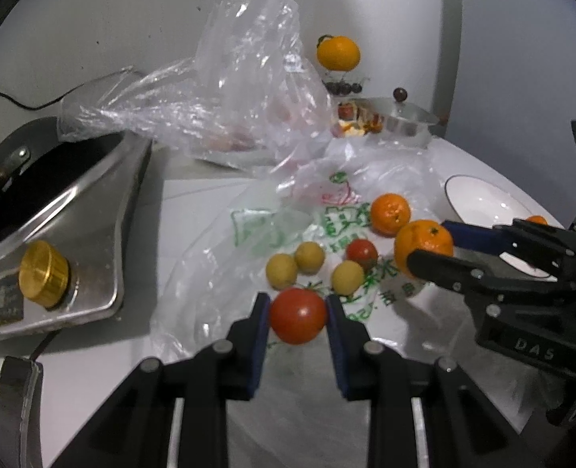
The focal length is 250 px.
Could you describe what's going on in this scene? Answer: A clear plastic bag with red and green printing is spread over a white counter, with several small round fruits or vegetables in red, orange and yellow-green on and around it. Black gripper fingers reach in from the bottom, and another black robotic arm comes in from the right. A shiny metal appliance with a brass-coloured knob stands on the left, and a white bowl and a metal pot are on the right and at the back.
I'm wondering how far the surface at (111, 272) is from the small tomato at pixel (361, 252). In m, please. Number only. Answer: 0.176
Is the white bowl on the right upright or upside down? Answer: Upright
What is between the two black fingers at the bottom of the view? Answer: A round, shiny red tomato-like item is between the tips of the fingers.
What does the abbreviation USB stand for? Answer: Universal Serial Bus
